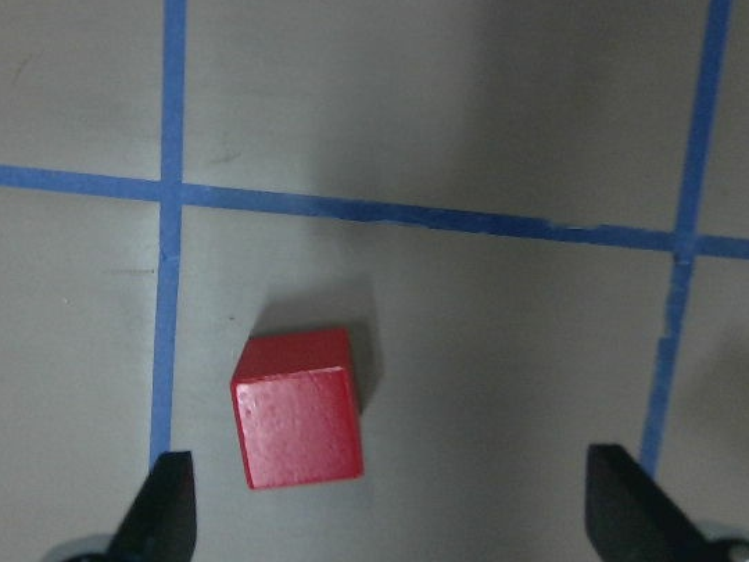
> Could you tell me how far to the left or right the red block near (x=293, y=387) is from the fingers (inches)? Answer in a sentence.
The left/right displacement of the red block near (x=293, y=387) relative to the tool tip is 1.2 inches to the left.
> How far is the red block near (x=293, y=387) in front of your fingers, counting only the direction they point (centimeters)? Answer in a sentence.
Along where the gripper points, the separation between its tips and the red block near (x=293, y=387) is 9.7 centimeters.
